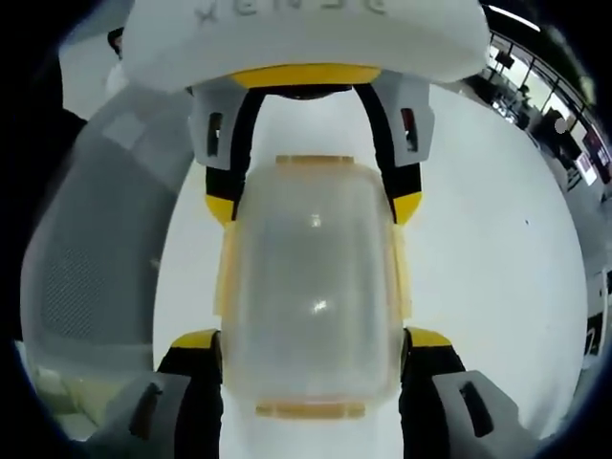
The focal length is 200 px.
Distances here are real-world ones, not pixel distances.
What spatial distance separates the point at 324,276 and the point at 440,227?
0.541 feet

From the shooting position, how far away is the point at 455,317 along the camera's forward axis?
0.551 ft

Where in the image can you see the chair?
(96, 239)

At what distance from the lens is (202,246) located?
8.04 inches

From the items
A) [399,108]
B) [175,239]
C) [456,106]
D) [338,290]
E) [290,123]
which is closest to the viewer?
[399,108]

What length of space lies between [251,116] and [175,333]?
8.55 inches

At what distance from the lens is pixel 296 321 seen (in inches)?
5.57

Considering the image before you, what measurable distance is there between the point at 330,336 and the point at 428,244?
15.2 centimetres

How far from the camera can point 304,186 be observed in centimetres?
18.5

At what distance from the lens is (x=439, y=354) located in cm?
7.2

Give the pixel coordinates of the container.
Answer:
(314, 287)

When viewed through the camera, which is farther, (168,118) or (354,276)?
(168,118)

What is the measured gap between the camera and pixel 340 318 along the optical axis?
0.463 feet

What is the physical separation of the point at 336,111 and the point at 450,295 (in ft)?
1.069

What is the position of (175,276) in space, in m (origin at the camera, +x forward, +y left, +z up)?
(0.190, 0.152, -0.046)

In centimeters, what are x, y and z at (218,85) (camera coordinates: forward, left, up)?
(6.0, 3.8, 6.2)

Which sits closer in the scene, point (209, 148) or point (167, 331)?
point (209, 148)

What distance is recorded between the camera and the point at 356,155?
25.5 cm

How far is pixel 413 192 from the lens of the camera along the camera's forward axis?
115mm
